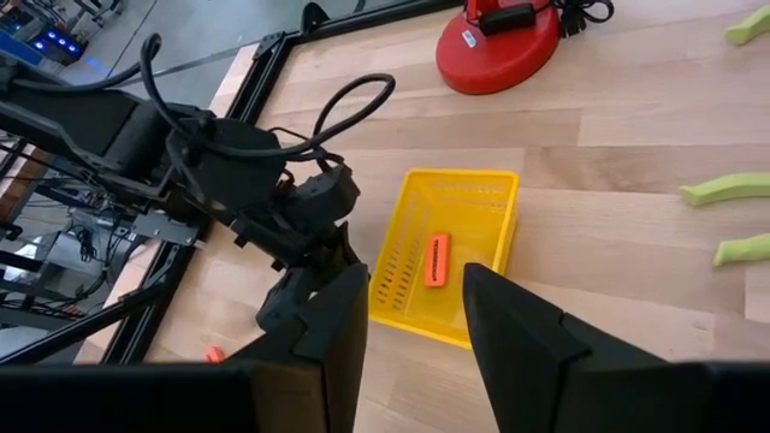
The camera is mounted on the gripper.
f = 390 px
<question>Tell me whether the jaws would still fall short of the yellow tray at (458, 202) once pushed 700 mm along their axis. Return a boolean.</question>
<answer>False</answer>
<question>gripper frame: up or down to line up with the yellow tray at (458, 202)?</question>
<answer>Down</answer>
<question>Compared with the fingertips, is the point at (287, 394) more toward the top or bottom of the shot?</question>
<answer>Bottom</answer>
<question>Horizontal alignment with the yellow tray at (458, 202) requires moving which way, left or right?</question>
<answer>right</answer>
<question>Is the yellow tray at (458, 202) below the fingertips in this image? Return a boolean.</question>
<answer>False</answer>
